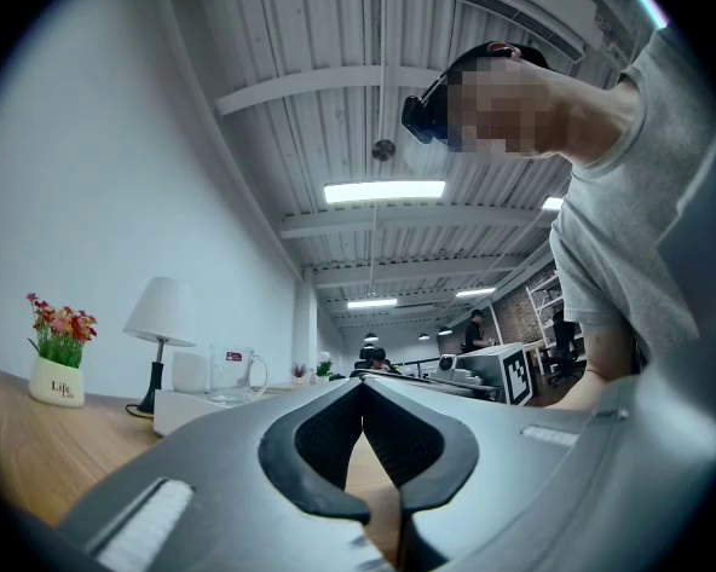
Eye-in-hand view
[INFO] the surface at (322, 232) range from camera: 2.1 meters
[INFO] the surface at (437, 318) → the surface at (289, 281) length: 3.4 meters
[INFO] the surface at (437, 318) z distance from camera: 4.2 meters
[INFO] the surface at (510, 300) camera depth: 3.6 meters
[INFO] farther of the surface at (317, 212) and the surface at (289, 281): The surface at (289, 281)
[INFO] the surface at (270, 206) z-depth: 1.8 meters
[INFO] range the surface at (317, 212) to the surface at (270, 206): 0.6 meters
